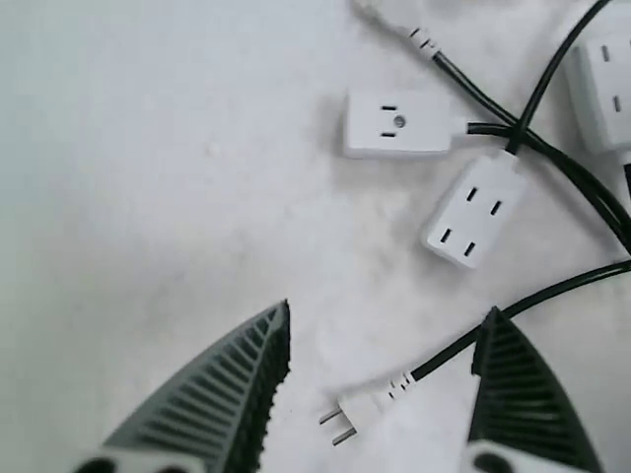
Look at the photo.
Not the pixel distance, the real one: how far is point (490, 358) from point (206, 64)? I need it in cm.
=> Around 18.1 cm.
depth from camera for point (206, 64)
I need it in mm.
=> Its depth is about 215 mm.
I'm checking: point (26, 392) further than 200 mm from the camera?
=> Yes.
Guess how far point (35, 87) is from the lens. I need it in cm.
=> The depth is 22.9 cm.
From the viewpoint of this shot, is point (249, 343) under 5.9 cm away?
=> No.
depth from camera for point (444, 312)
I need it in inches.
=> Around 8.3 in.
